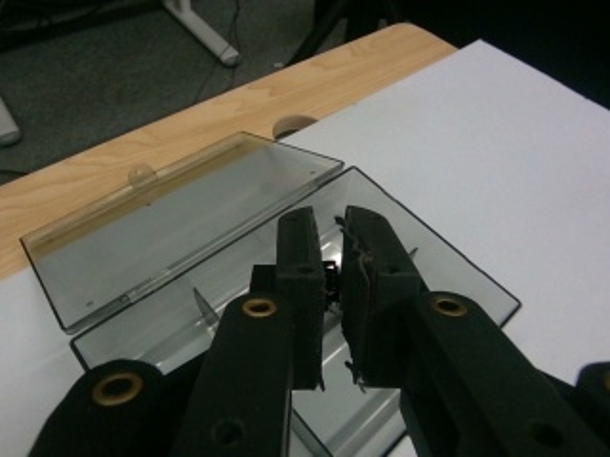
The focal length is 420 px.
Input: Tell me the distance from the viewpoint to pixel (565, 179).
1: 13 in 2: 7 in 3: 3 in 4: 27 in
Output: 1: 13 in
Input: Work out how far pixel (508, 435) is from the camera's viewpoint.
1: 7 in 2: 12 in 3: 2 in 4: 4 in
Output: 3: 2 in
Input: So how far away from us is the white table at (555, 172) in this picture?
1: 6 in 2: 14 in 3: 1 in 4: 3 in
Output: 2: 14 in
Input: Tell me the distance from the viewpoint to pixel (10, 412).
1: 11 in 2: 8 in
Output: 2: 8 in
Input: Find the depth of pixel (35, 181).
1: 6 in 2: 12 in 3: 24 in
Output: 2: 12 in
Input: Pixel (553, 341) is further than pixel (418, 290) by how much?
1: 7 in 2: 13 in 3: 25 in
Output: 1: 7 in
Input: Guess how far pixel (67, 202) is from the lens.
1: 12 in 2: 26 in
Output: 1: 12 in
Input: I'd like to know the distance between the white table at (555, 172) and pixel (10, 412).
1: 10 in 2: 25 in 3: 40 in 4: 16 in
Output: 4: 16 in
